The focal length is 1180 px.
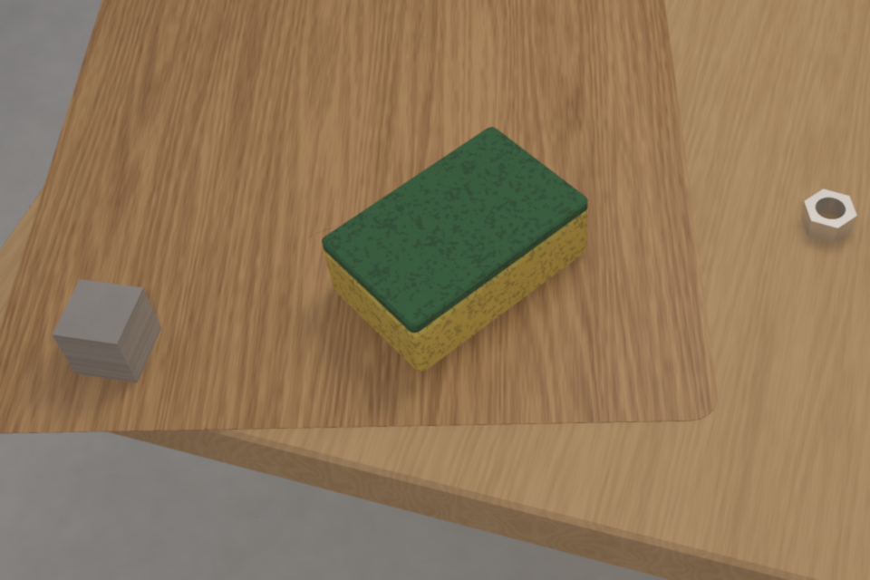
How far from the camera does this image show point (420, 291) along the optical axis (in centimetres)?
46.0

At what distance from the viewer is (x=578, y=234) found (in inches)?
19.39

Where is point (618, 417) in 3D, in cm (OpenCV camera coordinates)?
(7.1, 4.9, 45.7)

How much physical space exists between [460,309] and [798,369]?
135mm

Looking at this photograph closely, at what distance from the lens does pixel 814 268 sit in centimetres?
49.3

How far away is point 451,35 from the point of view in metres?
0.602

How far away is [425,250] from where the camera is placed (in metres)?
0.472

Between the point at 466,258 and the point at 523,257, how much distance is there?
0.080 ft

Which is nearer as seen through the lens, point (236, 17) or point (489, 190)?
point (489, 190)

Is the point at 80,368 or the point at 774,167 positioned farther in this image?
the point at 774,167

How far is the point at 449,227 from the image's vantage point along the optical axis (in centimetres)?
47.9

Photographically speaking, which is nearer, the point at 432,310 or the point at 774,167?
the point at 432,310

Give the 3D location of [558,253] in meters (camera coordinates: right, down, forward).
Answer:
(0.052, -0.015, 0.491)

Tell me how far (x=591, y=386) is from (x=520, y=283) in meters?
0.052

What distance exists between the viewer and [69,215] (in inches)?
21.58

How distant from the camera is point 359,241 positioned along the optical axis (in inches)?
18.83

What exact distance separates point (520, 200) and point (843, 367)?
0.472 ft
